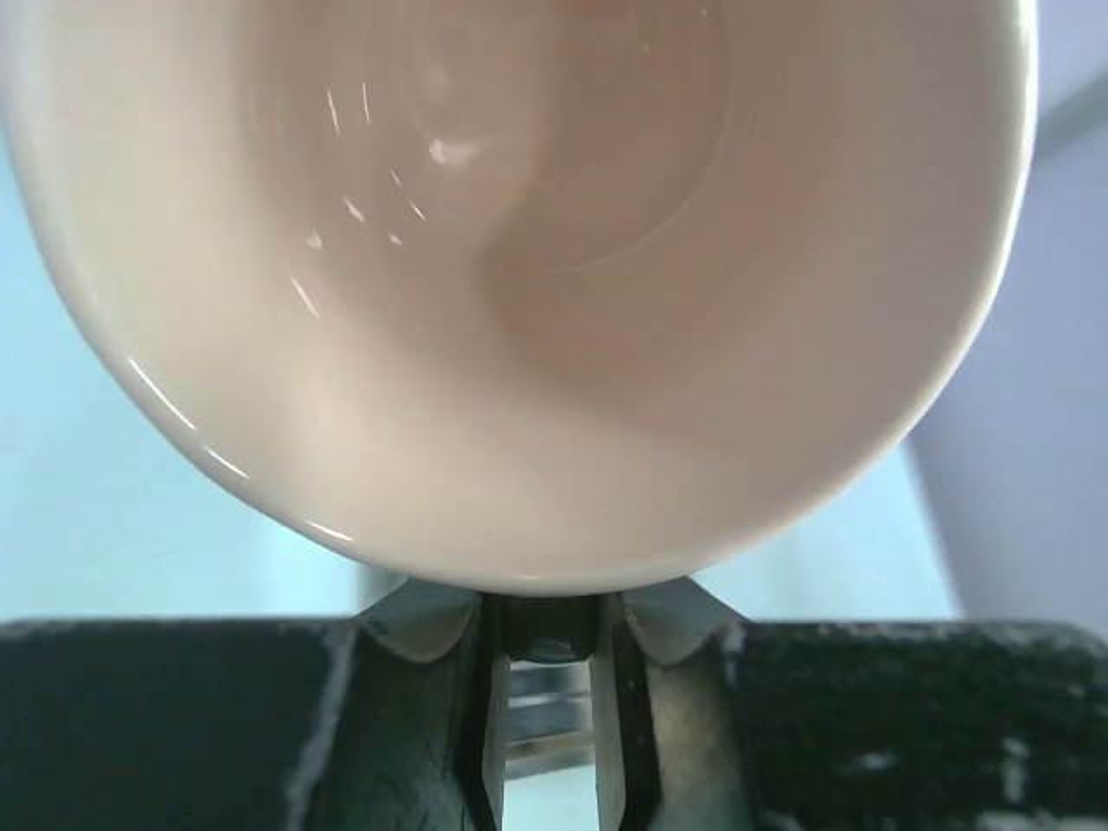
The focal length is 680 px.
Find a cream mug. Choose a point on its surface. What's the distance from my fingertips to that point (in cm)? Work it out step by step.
Where the fingertips would meet: pixel (551, 501), depth ≈ 14.9 cm
Cream mug: pixel (525, 295), depth ≈ 13.1 cm
Forward = object depth - fingertip depth = 13.1 - 14.9 = -1.8 cm
Right of the fingertips ≈ -0.5 cm
Down from the fingertips ≈ -4.2 cm
Straight-line distance = √(forward² + right² + down²) = √((-1.8)² + (-0.5)² + (-4.2)²) = 4.6 cm
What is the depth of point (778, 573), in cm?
61.7
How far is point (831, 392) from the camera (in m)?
0.093
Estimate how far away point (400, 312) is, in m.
0.118
